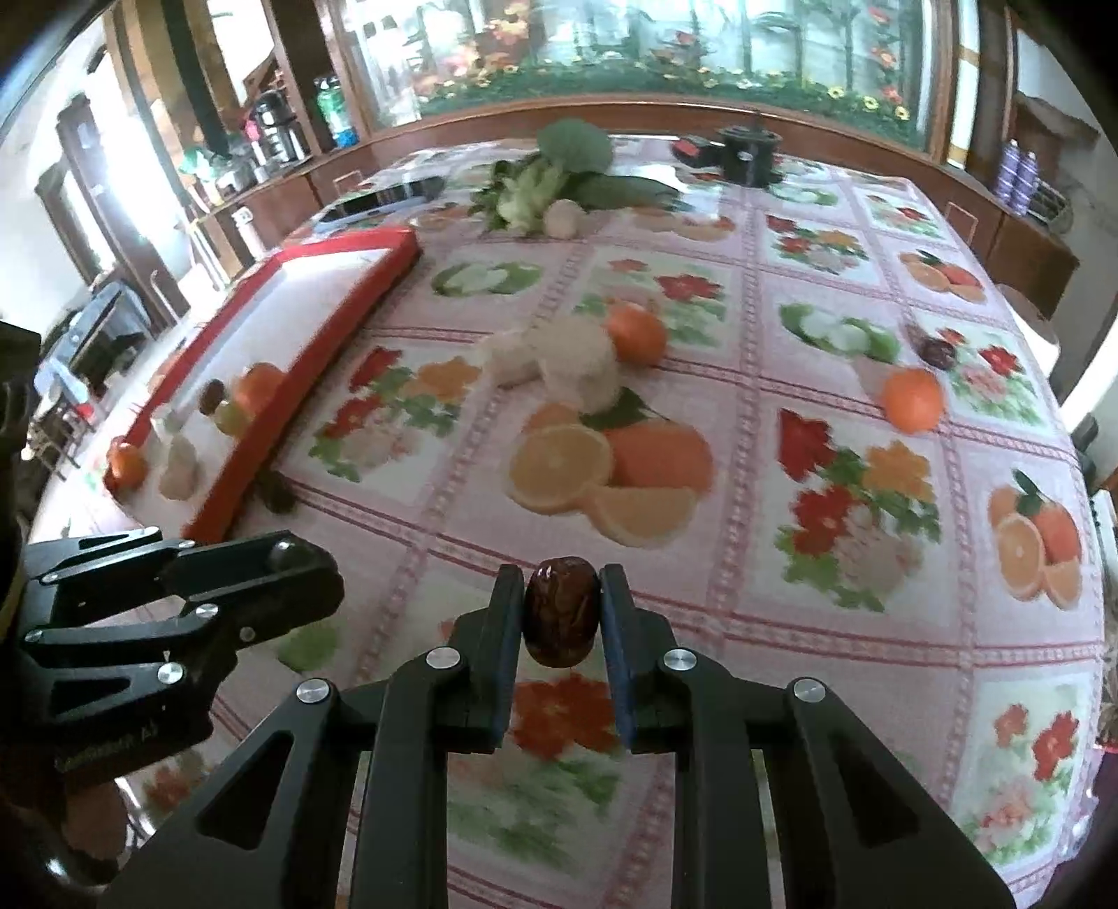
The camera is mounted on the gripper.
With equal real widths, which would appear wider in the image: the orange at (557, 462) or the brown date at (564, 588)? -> The brown date.
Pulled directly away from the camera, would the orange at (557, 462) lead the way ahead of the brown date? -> Yes.
